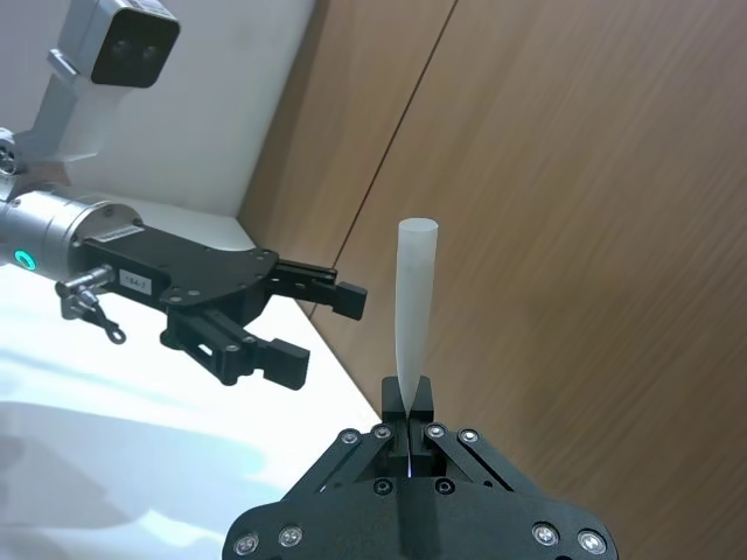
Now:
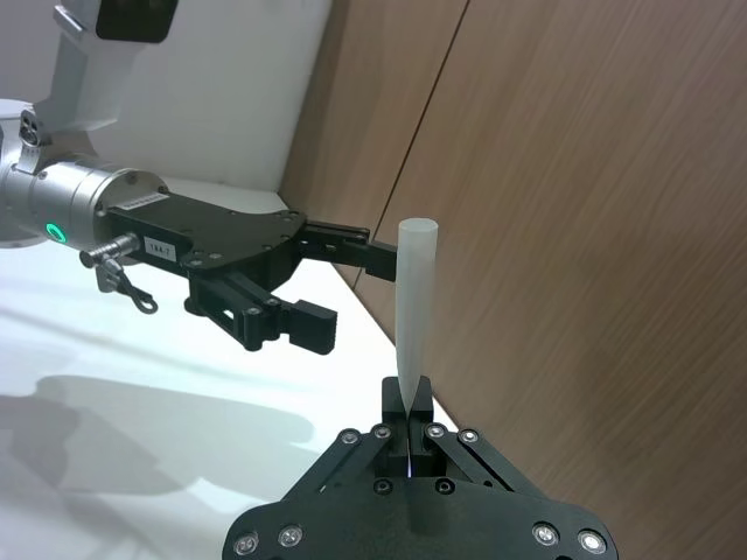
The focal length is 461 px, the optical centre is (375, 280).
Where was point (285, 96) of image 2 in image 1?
[250, 126]
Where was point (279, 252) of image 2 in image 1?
[253, 290]
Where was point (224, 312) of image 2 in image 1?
[199, 346]
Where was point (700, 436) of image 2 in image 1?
[629, 465]
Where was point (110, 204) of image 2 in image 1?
[86, 236]
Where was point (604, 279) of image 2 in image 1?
[547, 318]
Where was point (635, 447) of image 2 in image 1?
[573, 475]
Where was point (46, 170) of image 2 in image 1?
[19, 198]
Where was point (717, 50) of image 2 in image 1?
[641, 123]
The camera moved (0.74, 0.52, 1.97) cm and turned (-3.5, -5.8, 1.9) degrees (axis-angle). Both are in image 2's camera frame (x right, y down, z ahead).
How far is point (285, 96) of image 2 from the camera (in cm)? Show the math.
Match in image 1: (250, 126)
Lens distortion: small
With the camera's turn undone = (250, 126) rotated by (3.5, 5.8, -1.9) degrees = (291, 101)
Shift in x = 291 − 285 = 6 px, too small to triangulate
Depth ≈ 87.3 cm
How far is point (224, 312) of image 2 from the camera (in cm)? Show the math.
Match in image 1: (199, 346)
Lens distortion: small
With the camera's turn undone = (199, 346) rotated by (3.5, 5.8, -1.9) degrees = (253, 321)
Shift in x = 253 − 224 = 29 px
Pixels from centre = 253 − 375 = -122 px
Depth = (focal length × move right − pixels from centre × move ahead) / shift = (461 × 0.74 − (-122) × 1.97) / 29 = (341.14 − (-240.34)) / 29 = 581.48 / 29 = 20.1 cm
